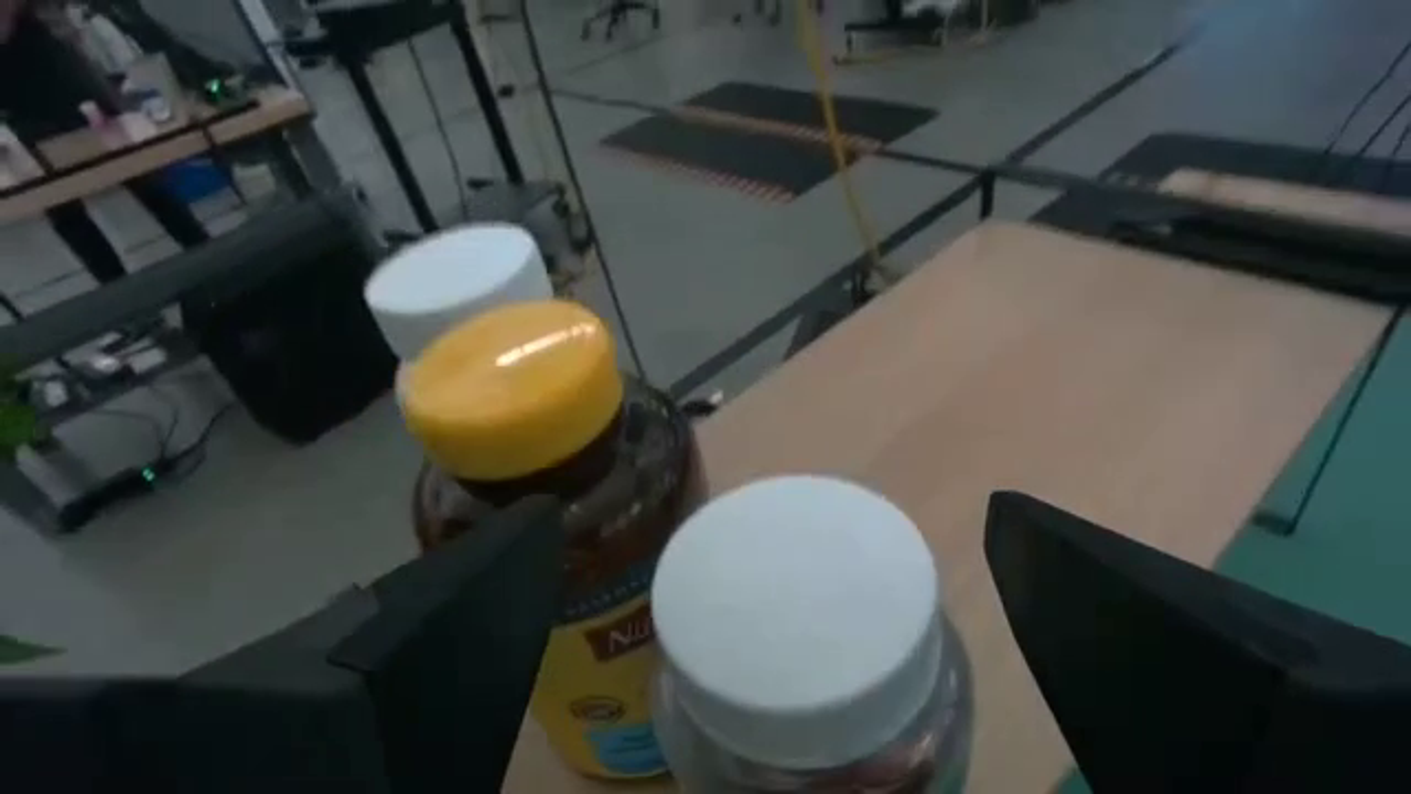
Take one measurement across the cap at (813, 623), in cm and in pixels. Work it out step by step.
Actual size ≈ 4.5 cm
Endpoints: (655, 623), (940, 623)
Size in pixels = 940 - 655 = 285 px
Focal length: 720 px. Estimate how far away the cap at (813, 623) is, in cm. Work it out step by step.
Depth = focal length · actual size / size in pixels = 720 · 4.5 / 285 = 11.4 cm
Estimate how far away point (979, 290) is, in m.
0.373
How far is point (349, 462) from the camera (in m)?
2.040
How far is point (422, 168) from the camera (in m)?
3.357
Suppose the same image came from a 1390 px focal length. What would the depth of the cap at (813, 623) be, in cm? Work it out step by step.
Depth = focal length · actual size / size in pixels = 1390 · 4.5 / 285 = 21.9 cm
